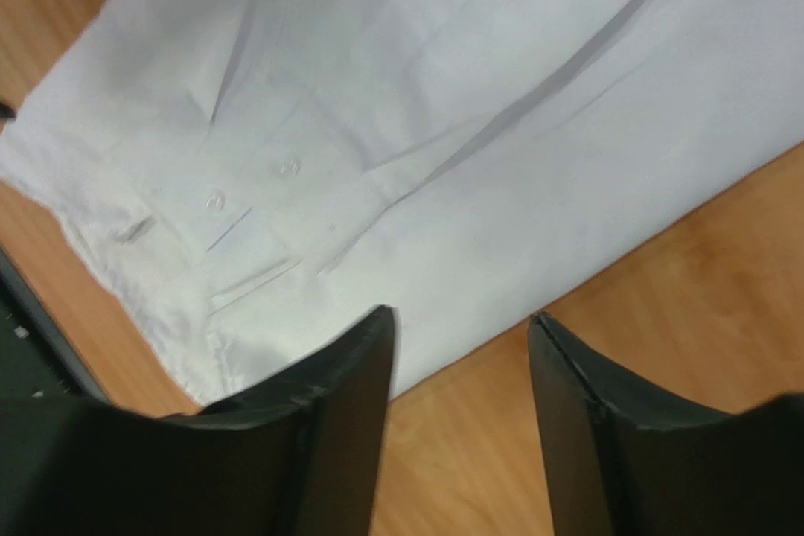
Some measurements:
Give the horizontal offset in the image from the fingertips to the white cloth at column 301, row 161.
left 87 millimetres
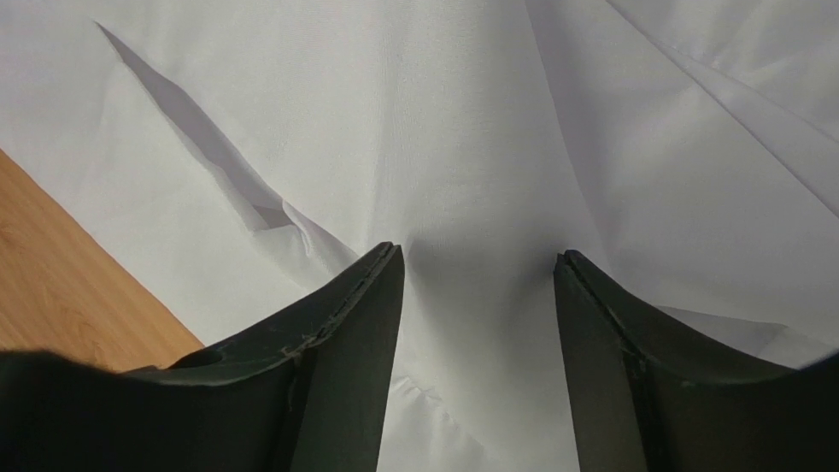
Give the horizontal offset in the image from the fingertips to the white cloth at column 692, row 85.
right 63 millimetres
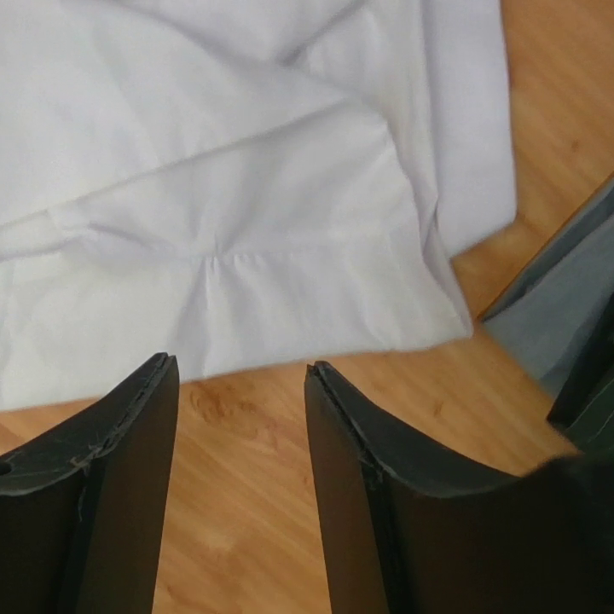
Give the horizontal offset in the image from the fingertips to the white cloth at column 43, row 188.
left 113 millimetres
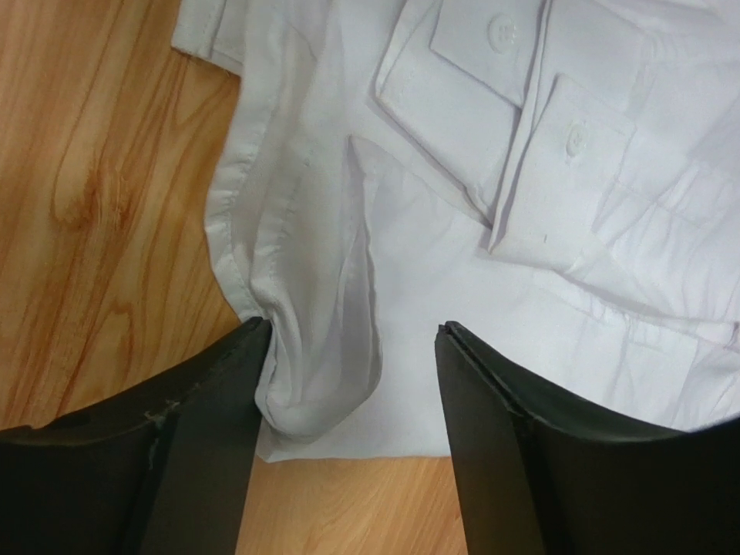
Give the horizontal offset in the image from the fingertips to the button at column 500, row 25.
right 50 millimetres
